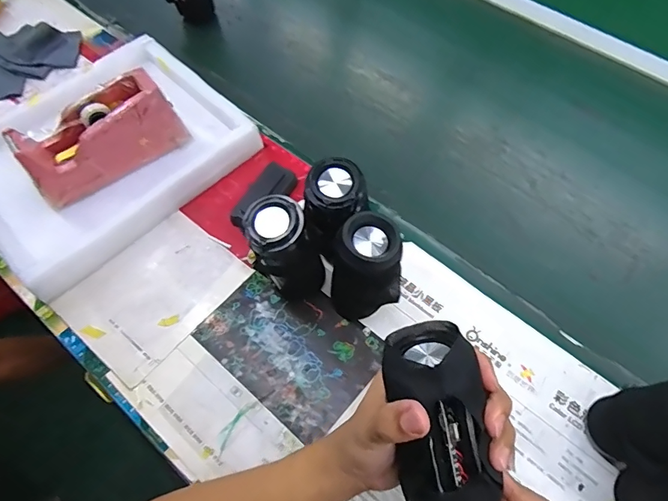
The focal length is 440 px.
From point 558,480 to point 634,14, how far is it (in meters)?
1.145

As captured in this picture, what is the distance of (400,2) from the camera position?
1.155 metres

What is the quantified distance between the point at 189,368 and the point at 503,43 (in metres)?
1.094

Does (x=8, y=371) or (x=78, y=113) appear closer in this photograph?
(x=78, y=113)

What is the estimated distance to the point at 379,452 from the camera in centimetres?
31.1

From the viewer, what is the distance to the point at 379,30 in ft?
4.014

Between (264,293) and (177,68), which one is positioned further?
(177,68)

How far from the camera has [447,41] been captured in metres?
1.205

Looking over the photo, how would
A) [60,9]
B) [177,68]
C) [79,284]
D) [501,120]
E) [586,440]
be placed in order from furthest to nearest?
[501,120]
[60,9]
[177,68]
[79,284]
[586,440]

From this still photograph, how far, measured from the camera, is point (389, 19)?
1.194m

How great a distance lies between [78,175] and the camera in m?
0.588

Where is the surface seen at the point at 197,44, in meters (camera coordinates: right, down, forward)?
(-0.265, -0.400, 0.886)

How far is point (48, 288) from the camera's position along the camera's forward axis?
553mm

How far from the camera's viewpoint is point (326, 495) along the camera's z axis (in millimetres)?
356

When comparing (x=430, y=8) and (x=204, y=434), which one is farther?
(x=430, y=8)

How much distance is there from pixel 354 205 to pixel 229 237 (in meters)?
0.231

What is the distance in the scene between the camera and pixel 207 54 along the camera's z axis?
90.2 centimetres

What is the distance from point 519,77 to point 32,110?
3.526 feet

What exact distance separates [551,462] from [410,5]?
111.3 cm

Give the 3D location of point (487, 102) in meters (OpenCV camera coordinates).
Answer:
(0.445, -0.425, 1.274)

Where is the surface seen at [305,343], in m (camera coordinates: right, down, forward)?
(-0.033, 0.112, 0.523)

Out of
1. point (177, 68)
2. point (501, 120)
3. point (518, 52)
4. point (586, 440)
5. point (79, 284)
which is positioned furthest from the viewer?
point (501, 120)

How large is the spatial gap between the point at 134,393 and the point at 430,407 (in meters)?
0.372
